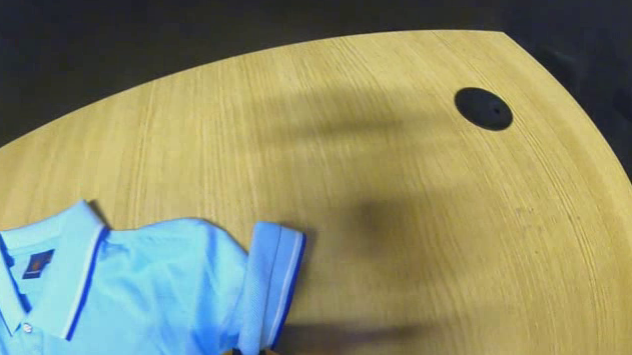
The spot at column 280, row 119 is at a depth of 26.2 centimetres.
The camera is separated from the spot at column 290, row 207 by 21.3 centimetres.
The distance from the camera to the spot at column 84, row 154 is 26.7 centimetres.
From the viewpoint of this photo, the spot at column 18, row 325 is 15.3 centimetres away.
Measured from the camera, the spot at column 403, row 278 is 18.0 centimetres away.
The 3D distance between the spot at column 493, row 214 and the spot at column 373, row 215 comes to 8.8 centimetres.
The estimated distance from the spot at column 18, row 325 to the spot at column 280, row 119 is 30.9 centimetres.
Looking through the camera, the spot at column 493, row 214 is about 19.9 centimetres away.
